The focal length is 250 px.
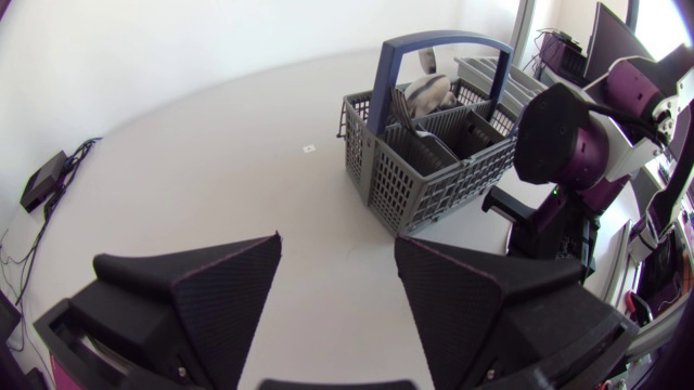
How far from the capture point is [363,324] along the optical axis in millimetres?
217

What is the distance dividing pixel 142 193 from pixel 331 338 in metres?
0.38

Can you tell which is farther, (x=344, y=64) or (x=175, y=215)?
(x=344, y=64)

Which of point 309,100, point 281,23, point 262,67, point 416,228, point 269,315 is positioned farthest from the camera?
point 262,67

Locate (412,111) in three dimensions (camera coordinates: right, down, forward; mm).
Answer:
(66, -57, 201)

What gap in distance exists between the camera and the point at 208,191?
0.34 metres

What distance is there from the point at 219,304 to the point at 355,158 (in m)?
0.26

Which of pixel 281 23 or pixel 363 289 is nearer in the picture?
pixel 363 289

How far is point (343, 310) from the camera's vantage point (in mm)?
228

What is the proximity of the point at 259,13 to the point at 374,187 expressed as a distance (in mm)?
557

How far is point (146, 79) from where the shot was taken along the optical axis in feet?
1.53

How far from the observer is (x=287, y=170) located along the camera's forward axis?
0.36 m

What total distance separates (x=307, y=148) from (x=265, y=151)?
0.07 meters

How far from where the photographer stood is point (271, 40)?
0.59 meters

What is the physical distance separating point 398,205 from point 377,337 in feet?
0.46

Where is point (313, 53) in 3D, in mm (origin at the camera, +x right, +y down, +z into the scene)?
(-69, -371, 672)

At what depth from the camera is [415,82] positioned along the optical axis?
0.20 metres

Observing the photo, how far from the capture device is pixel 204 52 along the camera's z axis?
514 millimetres

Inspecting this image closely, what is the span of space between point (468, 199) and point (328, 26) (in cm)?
61.3

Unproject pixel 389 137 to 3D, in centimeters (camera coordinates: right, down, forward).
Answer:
(5.4, -4.1, 24.6)

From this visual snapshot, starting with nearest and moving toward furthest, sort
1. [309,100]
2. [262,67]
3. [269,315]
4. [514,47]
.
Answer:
[269,315], [309,100], [262,67], [514,47]

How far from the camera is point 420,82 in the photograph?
19.5 cm

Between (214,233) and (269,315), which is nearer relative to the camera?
(269,315)
